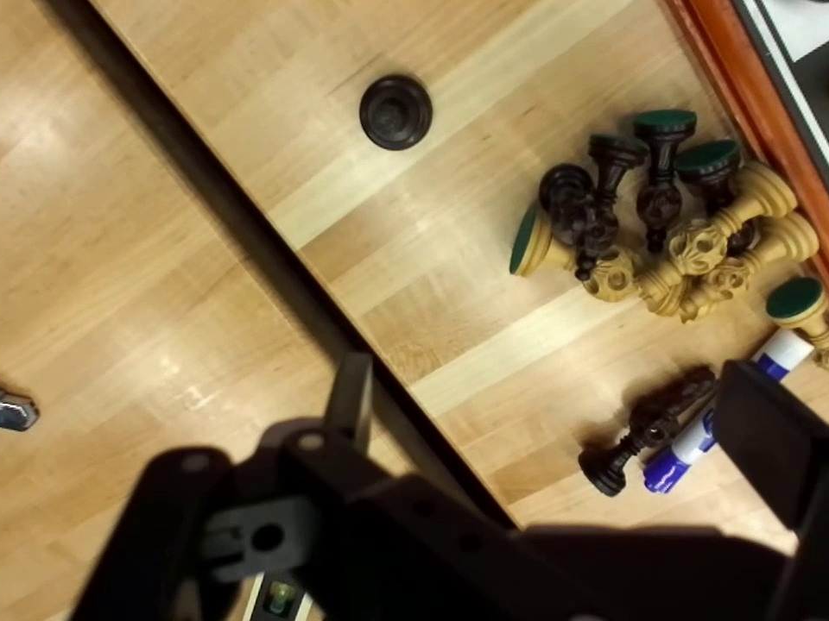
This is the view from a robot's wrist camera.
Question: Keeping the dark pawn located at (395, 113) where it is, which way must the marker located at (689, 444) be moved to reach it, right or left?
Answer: left

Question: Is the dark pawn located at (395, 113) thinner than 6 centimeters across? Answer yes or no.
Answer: yes

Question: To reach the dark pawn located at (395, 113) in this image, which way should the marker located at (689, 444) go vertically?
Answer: up

